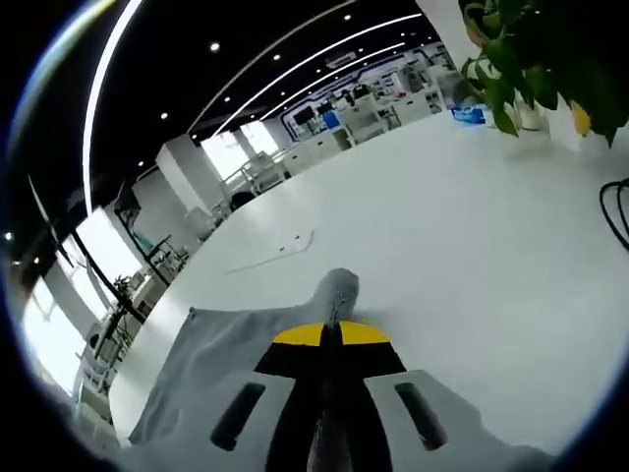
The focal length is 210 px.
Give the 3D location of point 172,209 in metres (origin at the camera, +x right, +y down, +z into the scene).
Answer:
(-3.711, -0.480, 4.064)

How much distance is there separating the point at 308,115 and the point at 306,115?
58 millimetres

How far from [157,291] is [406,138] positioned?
259.8cm

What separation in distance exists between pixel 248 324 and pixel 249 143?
6.506m

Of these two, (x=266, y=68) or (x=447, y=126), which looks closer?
(x=447, y=126)

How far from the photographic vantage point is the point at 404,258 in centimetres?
20.0

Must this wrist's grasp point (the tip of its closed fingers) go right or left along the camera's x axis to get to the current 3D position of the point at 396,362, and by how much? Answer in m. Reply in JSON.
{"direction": "right", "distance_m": 0.017}

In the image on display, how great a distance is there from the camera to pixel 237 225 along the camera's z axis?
75.2cm

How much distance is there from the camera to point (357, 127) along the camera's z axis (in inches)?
91.41

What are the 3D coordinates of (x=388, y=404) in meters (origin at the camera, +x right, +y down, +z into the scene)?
(0.019, 0.053, 0.044)

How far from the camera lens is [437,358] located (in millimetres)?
106

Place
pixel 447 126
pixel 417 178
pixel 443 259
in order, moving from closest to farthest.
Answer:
pixel 443 259, pixel 417 178, pixel 447 126

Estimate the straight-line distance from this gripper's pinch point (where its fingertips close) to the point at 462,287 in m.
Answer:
0.099

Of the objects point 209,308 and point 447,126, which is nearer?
point 209,308

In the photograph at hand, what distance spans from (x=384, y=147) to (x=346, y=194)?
24.9 cm

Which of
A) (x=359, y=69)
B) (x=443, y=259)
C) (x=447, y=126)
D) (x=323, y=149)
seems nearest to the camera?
(x=443, y=259)

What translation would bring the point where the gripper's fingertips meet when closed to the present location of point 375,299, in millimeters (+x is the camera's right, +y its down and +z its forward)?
(34, 8, 51)

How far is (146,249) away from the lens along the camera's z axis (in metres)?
1.394

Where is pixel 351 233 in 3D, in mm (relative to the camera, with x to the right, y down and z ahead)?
(36, 5, 290)

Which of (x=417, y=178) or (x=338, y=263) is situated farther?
(x=417, y=178)

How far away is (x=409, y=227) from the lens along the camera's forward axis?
0.764 feet

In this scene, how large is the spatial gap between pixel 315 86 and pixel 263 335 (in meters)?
7.053

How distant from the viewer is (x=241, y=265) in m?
0.415

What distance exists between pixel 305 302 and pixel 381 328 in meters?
0.100

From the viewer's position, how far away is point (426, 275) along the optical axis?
6.62 inches

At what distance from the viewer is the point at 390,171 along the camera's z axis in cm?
39.7

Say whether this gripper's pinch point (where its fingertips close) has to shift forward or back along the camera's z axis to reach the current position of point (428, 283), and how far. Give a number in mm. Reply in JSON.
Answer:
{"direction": "forward", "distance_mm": 33}
